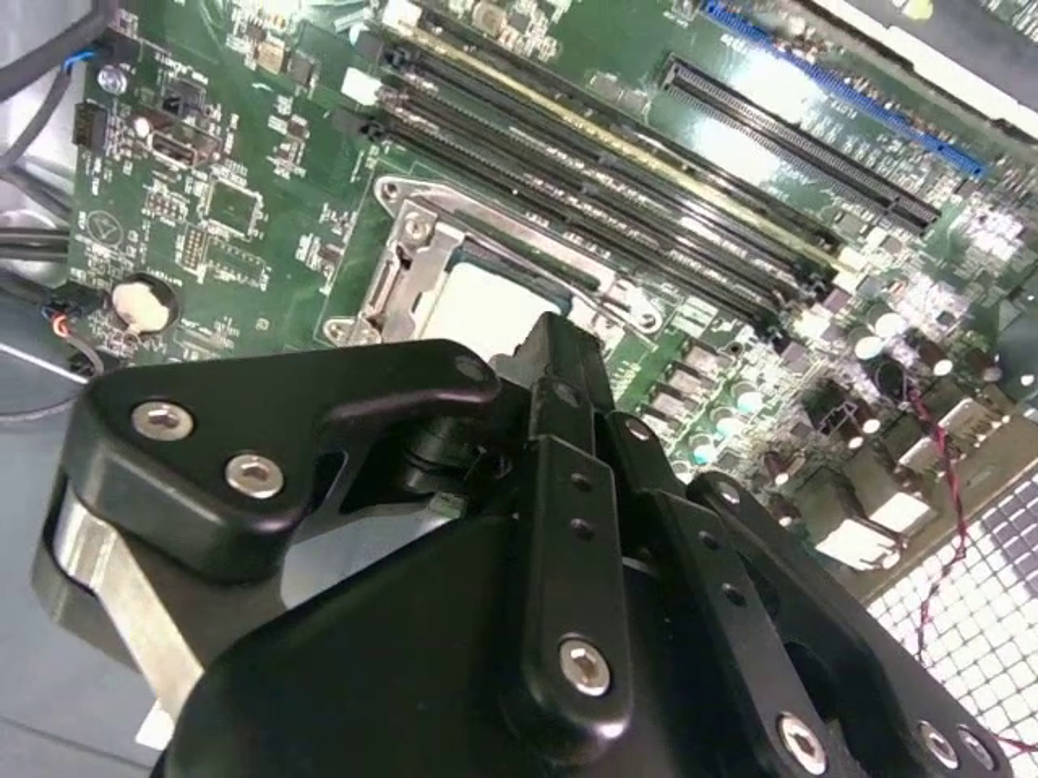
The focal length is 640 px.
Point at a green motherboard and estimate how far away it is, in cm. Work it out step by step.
Pixel: (711, 182)
Edges: (81, 104), (1019, 297)
Size in the image = √((1019 - 81)² + (297 - 104)²) = 958 px
Physical size ≈ 30.3 cm
Depth = focal length · physical size / size in the image = 640 · 30.3 / 958 = 20.2 cm
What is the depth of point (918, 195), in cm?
19.2
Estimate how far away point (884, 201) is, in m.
0.18
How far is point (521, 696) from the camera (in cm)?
6.0
